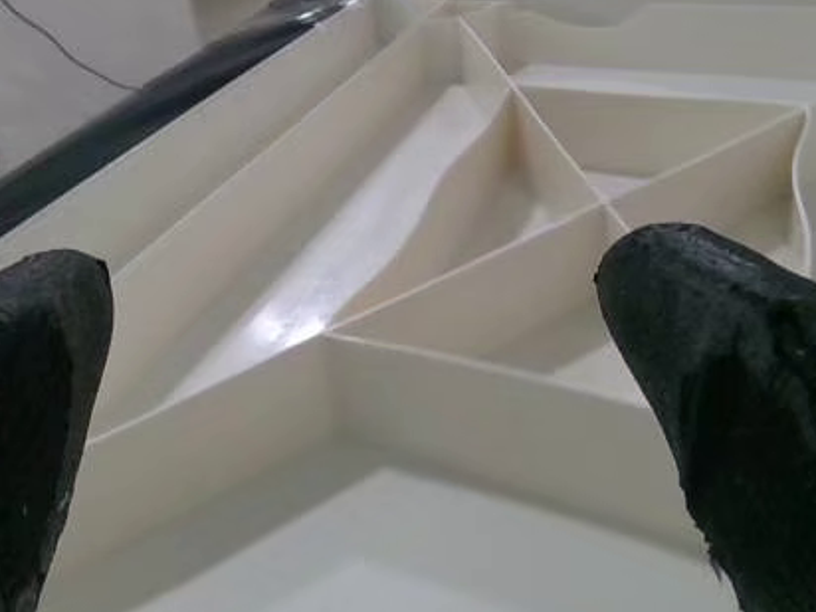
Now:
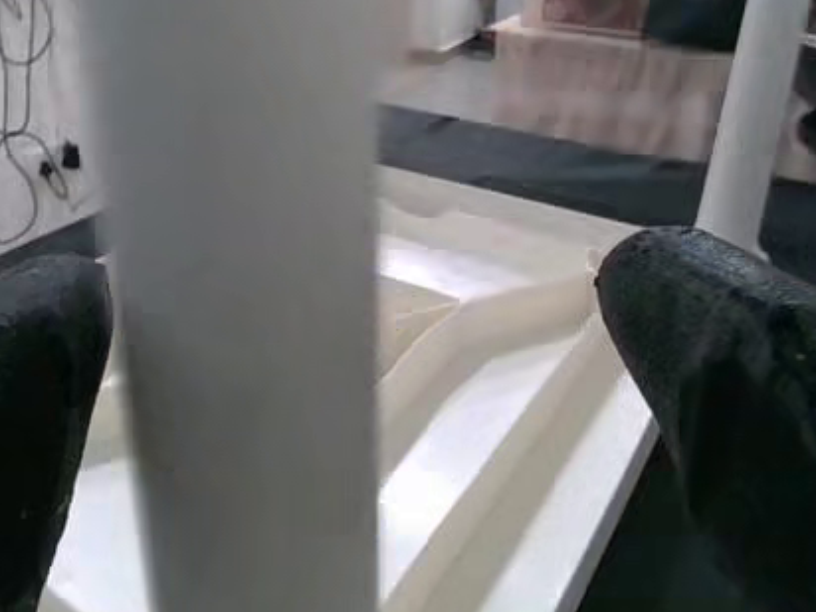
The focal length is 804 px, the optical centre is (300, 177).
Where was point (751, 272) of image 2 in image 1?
on the gripper
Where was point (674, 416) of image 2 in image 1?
on the gripper
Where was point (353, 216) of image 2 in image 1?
moved
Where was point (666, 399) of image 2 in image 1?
on the gripper
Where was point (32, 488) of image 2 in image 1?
on the gripper
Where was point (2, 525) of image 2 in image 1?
on the gripper
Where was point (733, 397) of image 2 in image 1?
on the gripper
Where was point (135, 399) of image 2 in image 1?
on the gripper
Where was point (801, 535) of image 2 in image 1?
on the gripper
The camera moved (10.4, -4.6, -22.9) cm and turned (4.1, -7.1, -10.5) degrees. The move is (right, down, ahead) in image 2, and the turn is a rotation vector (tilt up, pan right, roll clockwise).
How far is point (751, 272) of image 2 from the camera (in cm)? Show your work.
Match in image 1: it moves with the camera, so can't triangulate
Estimated depth ≈ 8.1 cm
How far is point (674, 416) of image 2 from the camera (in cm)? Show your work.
Match in image 1: it moves with the camera, so can't triangulate
Estimated depth ≈ 8.4 cm
